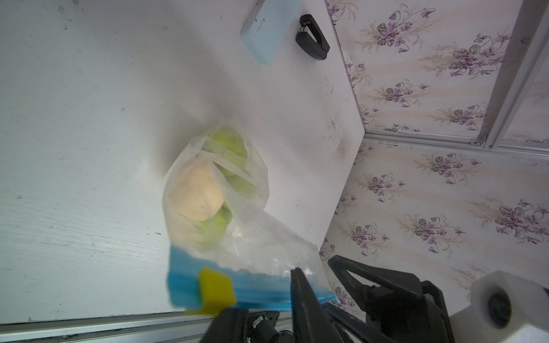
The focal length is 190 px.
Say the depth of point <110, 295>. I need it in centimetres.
around 26.4 centimetres
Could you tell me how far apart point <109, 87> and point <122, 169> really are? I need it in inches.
around 3.6 inches
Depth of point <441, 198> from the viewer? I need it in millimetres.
around 679 millimetres
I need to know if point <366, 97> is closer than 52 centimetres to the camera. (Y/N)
N
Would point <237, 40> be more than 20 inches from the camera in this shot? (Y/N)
N
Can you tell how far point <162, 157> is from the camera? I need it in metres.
around 0.276 metres
